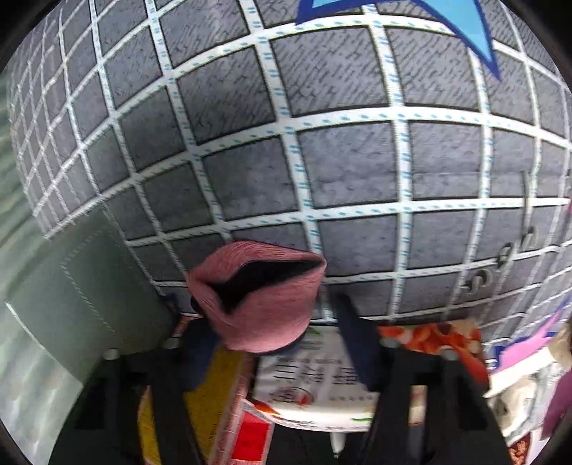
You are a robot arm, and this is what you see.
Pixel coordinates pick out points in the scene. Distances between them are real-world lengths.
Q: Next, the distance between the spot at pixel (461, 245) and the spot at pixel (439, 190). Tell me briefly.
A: 3.2 centimeters
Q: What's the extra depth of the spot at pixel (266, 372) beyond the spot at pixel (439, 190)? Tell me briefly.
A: Close to 5.8 centimeters.
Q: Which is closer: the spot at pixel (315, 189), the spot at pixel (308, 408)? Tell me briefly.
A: Closer: the spot at pixel (315, 189)
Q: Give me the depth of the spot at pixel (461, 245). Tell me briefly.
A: 7.5 centimeters.
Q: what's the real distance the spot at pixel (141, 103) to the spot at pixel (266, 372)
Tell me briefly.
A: I'd say 16.4 centimeters.
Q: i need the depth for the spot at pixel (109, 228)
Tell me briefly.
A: Somewhere near 11.7 centimeters.
